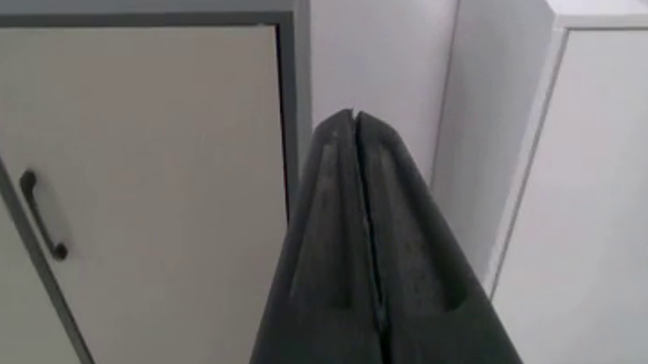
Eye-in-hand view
Quick one: depth of the spot at pixel x=236, y=194 in centimeters? A rough figure will do. Looks like 56cm.
Quick one: depth of the spot at pixel x=22, y=119 in centimeters? A rough figure will do. Looks like 51cm.
Quick one: depth of the spot at pixel x=35, y=190 in centimeters? A rough figure will do. Looks like 56cm.
Quick one: depth of the spot at pixel x=503, y=294 in centimeters? A rough figure will do. Looks like 66cm.
Quick one: depth of the spot at pixel x=155, y=323 in centimeters? A rough figure will do. Looks like 71cm.
Quick one: depth of the spot at pixel x=618, y=343 in centimeters? A rough figure will do. Looks like 73cm.
Tell me the distance from the viewpoint to the spot at pixel x=291, y=52. Answer in centimeters. A rough figure will do. Roughly 46cm from the viewpoint.
Work out how far the spot at pixel x=155, y=323 is from the spot at pixel x=22, y=119. Answer in centimeters. A rough figure will do. roughly 30cm
